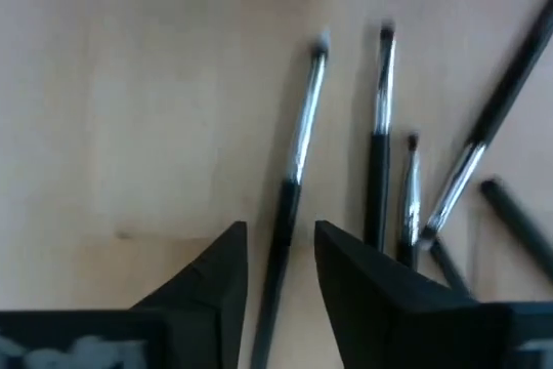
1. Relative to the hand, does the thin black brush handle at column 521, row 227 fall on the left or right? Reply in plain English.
The side of the gripper that the thin black brush handle at column 521, row 227 is on is the right.
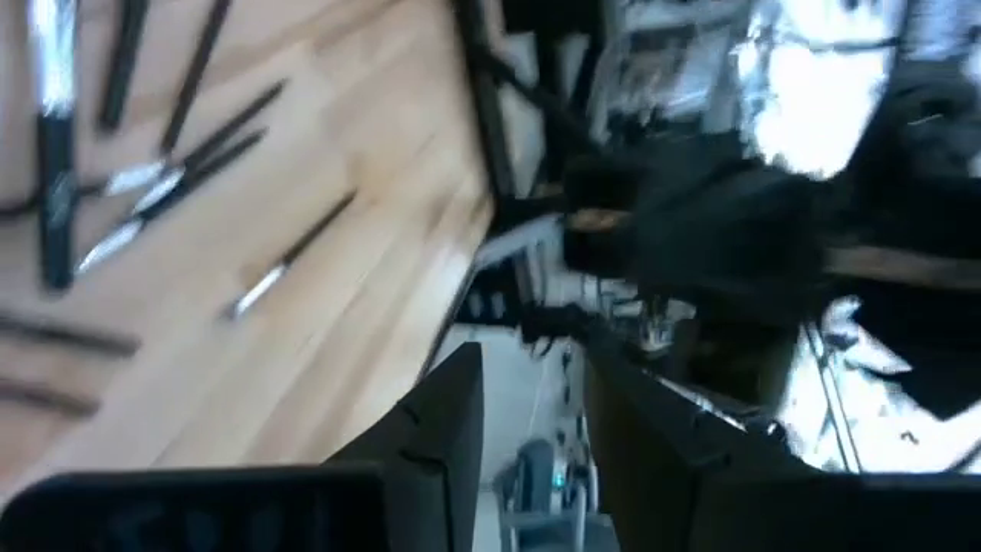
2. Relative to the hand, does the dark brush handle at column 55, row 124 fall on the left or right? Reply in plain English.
The side of the gripper that the dark brush handle at column 55, row 124 is on is the left.
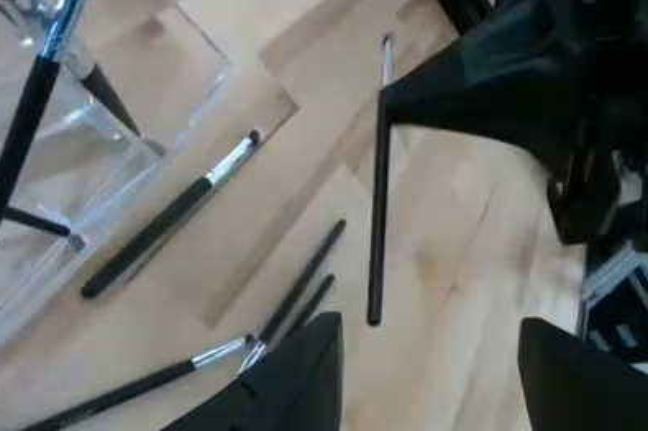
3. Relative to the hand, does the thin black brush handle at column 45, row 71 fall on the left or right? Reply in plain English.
The side of the gripper that the thin black brush handle at column 45, row 71 is on is the left.
